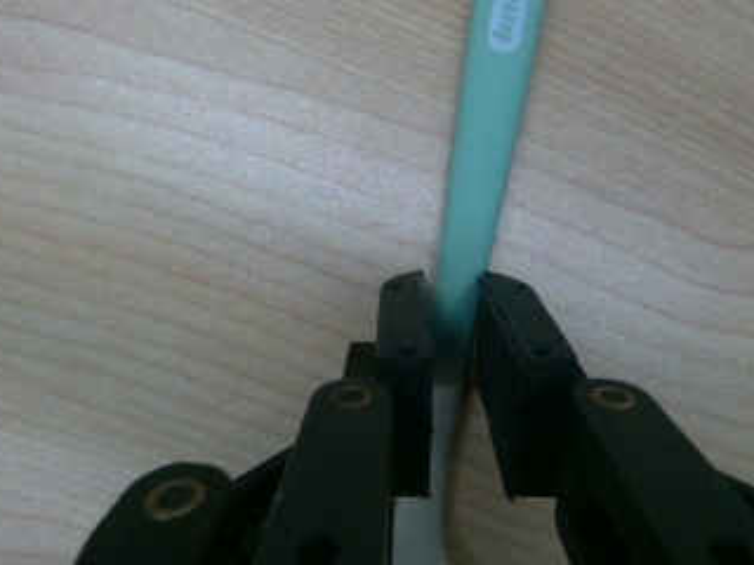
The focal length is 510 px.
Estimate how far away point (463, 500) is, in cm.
11.7
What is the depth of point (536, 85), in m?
0.113
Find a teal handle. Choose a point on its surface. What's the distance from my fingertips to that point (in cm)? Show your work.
Where the fingertips would meet: at (447, 312), depth: about 11.2 cm
Teal handle: at (479, 116), depth: about 10.6 cm
Ahead = object depth - fingertip depth = 10.6 - 11.2 = -0.6 cm
Right of the fingertips: about 0.6 cm
Down from the fingertips: about -4.1 cm
Distance = sqrt(ahead^2 + right^2 + down^2) = sqrt((-0.6)^2 + 0.6^2 + (-4.1)^2) = 4.2 cm
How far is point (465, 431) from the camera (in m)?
0.099
